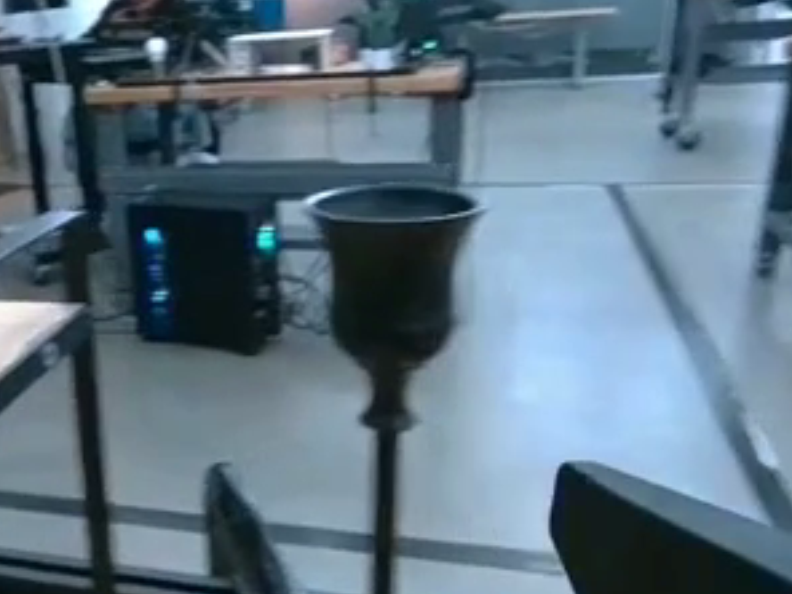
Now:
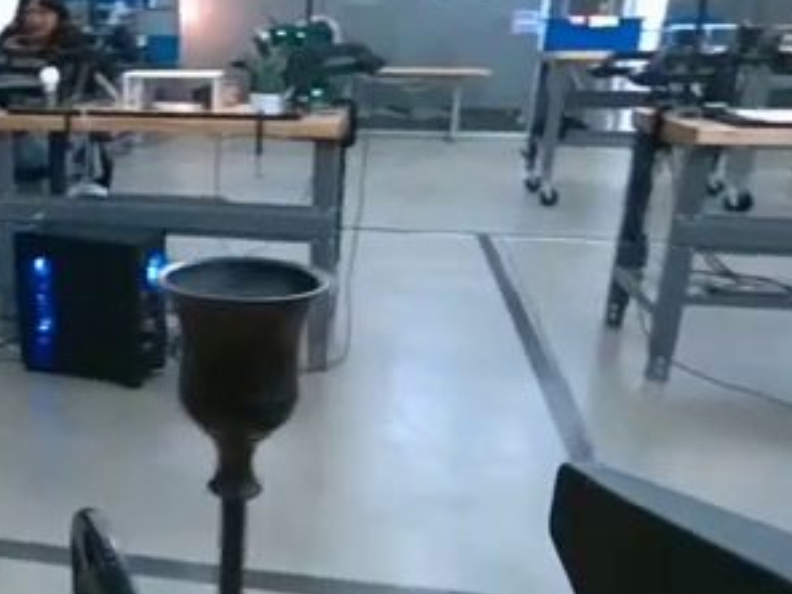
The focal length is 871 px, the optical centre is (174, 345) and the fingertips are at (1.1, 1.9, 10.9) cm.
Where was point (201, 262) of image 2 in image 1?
[348, 192]
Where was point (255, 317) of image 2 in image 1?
[409, 238]
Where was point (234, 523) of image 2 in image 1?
[388, 455]
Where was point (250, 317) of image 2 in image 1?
[404, 238]
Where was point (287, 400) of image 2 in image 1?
[441, 327]
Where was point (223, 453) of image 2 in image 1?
[375, 383]
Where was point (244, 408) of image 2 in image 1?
[396, 336]
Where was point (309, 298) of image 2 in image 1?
[466, 217]
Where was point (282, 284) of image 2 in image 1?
[435, 206]
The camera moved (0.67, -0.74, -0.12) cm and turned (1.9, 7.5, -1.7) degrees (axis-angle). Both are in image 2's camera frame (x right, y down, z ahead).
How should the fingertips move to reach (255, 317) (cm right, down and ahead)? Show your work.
Match in image 1: (409, 238)
Lens distortion: small
With the camera's turn undone = (409, 238) rotated by (-1.9, -7.5, 1.7) degrees = (292, 275)
Shift in y = 275 - 317 = -42 px
Pixels from centre = 275 - 345 = -70 px
Depth = (focal length * move down - pixels from centre * move ahead) / shift = (871 * (-0.74) - (-70) * (-0.12)) / (-42) = (-644.54 - 8.4) / (-42) = -652.94 / (-42) = 15.5 cm
Right of the camera = (x - centre x) * depth / focal length = (255 - 174) * 15.5 / 871 = 1.4 cm
Down from the camera = (y - centre y) * depth / focal length = (317 - 345) * 15.5 / 871 = -0.5 cm
Offset = (right, down, depth) - fingertips = (1.4, -0.5, 15.5) - (1.1, 1.9, 10.9) = (0.3, -2.4, 4.6) cm
Between the fingers? no
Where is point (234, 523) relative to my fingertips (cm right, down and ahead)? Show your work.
Match in image 1: (388, 455)
Lens distortion: small
With the camera's turn undone = (388, 455) rotated by (-1.9, -7.5, 1.7) degrees = (267, 486)
Shift in y = 486 - 523 = -37 px
Pixels from centre = 486 - 345 = 141 px
Depth = (focal length * move down - pixels from centre * move ahead) / shift = (871 * (-0.74) - 141 * (-0.12)) / (-37) = (-644.54 - (-16.92)) / (-37) = -627.62 / (-37) = 17.0 cm
Right of the camera = (x - centre x) * depth / focal length = (234 - 174) * 17.0 / 871 = 1.2 cm
Down from the camera = (y - centre y) * depth / focal length = (523 - 345) * 17.0 / 871 = 3.5 cm
Offset = (right, down, depth) - fingertips = (1.2, 3.5, 17.0) - (1.1, 1.9, 10.9) = (0.1, 1.6, 6.1) cm
Between the fingers? no
